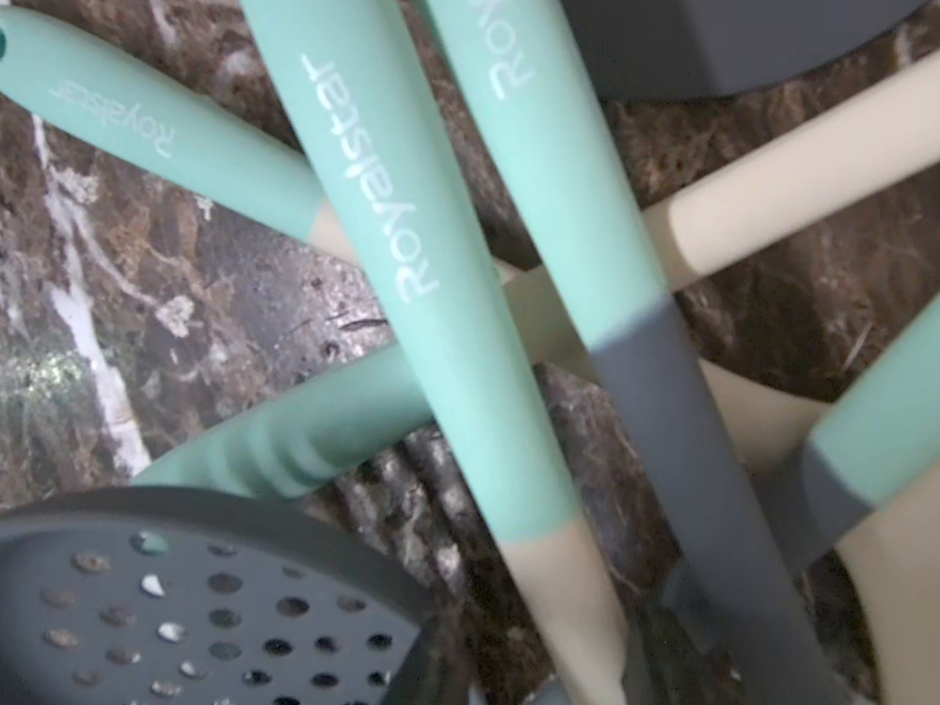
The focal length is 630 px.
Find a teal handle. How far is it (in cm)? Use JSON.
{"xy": [40, 60], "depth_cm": 13.9}
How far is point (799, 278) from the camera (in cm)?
11.7
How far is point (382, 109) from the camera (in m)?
0.088
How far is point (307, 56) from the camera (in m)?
0.087
